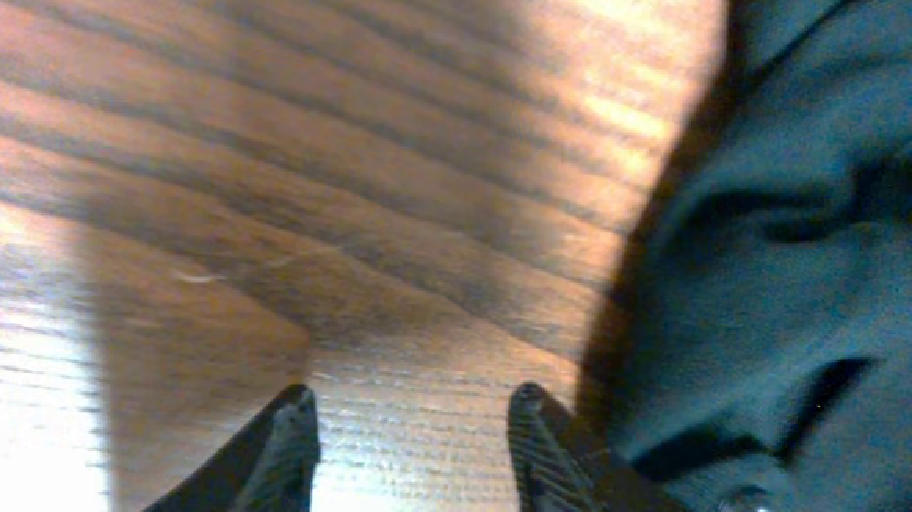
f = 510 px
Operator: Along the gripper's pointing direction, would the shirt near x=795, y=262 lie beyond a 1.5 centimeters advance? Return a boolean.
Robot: True
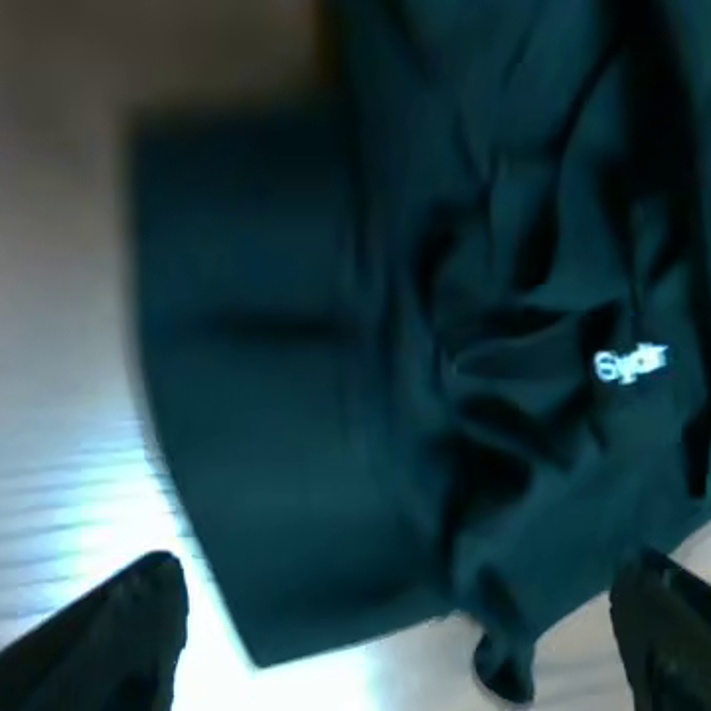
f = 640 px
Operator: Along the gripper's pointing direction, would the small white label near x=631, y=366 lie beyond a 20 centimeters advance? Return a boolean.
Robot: False
